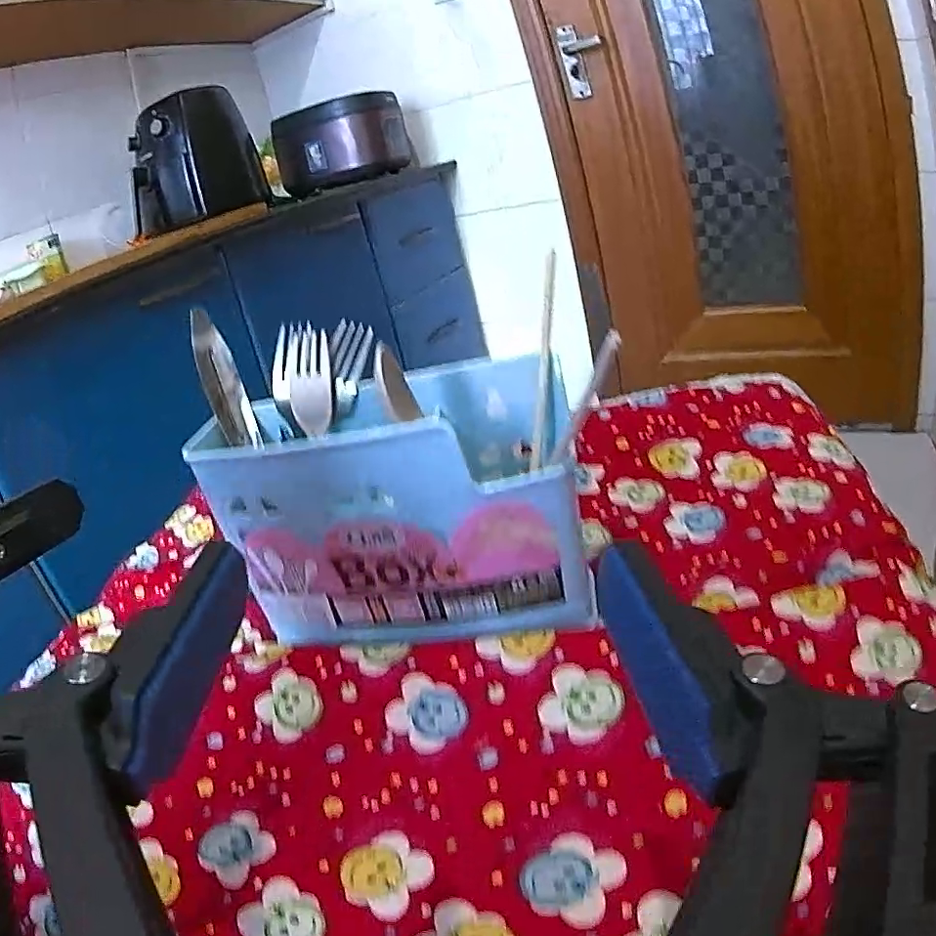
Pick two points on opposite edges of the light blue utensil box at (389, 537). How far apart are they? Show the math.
Actual span ~ 14.1 cm
Edges: (367, 381), (405, 640)
Apparent span = sqrt((405 - 367)**2 + (640 - 381)**2) = 262 px
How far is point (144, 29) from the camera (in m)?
1.085
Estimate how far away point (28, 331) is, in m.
0.593
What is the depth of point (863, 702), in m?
0.061
